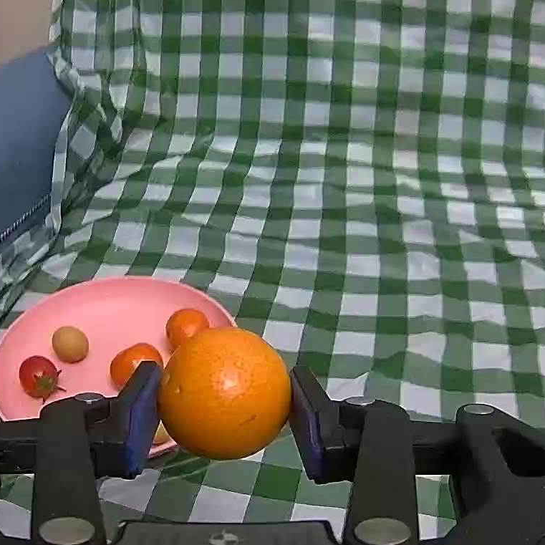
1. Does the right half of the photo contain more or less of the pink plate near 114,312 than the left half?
Less
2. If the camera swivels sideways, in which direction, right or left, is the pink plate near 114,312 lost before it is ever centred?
Right
